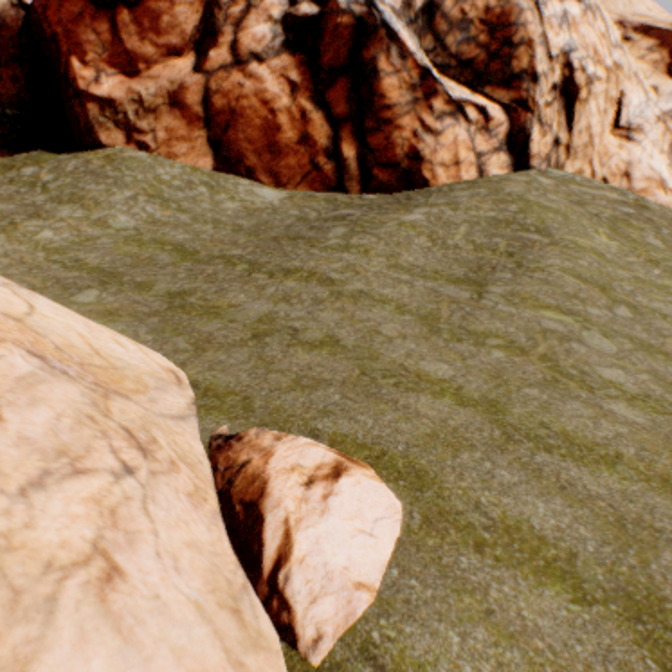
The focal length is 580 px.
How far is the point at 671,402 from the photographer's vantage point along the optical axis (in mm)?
12426

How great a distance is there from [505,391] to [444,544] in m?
5.02

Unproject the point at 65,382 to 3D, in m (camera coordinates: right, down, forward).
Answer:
(-3.88, 0.69, 8.07)

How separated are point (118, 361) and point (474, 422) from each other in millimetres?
6457

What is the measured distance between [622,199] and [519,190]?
6087mm

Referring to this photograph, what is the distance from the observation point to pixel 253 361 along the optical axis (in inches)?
481

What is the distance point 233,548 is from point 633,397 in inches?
366

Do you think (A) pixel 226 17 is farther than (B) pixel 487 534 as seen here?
Yes

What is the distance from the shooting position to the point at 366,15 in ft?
87.9

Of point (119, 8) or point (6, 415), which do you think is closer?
point (6, 415)

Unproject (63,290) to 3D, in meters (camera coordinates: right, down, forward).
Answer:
(-7.61, -1.22, 15.87)

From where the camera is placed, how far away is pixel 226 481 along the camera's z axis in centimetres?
830

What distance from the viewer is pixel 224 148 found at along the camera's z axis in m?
28.0

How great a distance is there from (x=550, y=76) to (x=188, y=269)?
75.2ft

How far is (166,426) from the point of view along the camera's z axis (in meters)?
9.10

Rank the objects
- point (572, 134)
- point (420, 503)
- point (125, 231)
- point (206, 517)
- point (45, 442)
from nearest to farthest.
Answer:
point (45, 442) → point (206, 517) → point (420, 503) → point (125, 231) → point (572, 134)

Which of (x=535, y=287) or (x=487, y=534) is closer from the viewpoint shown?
(x=487, y=534)

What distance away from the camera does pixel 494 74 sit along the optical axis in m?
29.9

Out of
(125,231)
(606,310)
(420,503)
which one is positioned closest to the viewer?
(420,503)

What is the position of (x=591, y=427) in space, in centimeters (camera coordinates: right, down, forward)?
(473, 174, 1084)

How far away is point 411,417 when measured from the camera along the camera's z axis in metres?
10.4

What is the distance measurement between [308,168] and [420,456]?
21731mm

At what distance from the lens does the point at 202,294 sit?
51.7 feet
